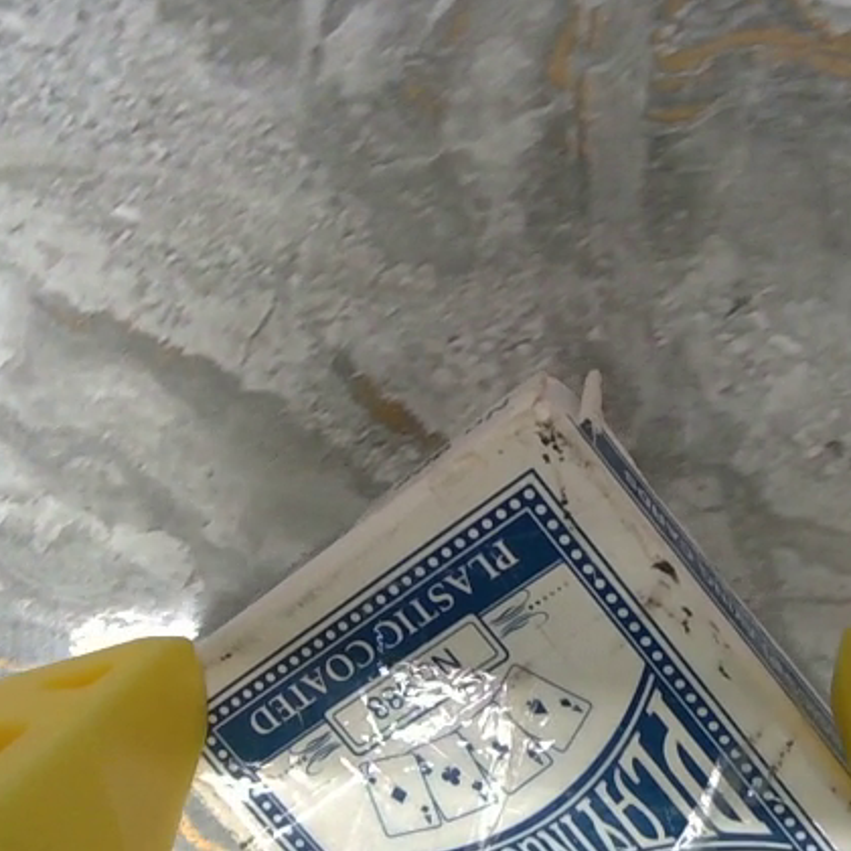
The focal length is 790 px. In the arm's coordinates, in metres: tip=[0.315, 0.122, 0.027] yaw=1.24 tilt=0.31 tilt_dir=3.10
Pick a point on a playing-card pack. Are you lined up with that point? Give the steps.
Playing-card pack: at (513, 667)
Going straight down, the gripper lands at: (518, 669)
Gap right in the picture ≈ -0.001 m
Gap up in the picture ≈ 0.002 m
Picture right, in the arm's axes = (cos(yaw), sin(yaw)) = (cos(1.24), sin(1.24)) = (0.325, 0.946)
Picture up, in the arm's axes = (-sin(yaw), cos(yaw)) = (-0.946, 0.325)
Move = gap right × picture right + gap up × picture up = -0.001 × (0.325, 0.946) + 0.002 × (-0.946, 0.325) = (-0.002, 0.000) m
Target = tip + move = (0.315, 0.122) + (-0.002, 0.000) = (0.313, 0.122) m
Distance to move = √((-0.002)² + 0.000²) = 0.002 m
Lined up (within 0.02 m)? 0.002 < 0.02, so yes
